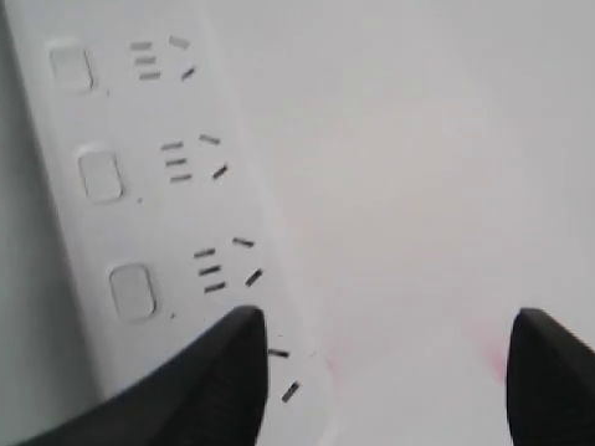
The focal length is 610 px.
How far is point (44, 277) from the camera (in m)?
0.226
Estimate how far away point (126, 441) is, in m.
0.069
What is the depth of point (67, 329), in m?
0.223
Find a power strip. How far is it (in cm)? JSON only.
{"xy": [157, 188], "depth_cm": 22.3}
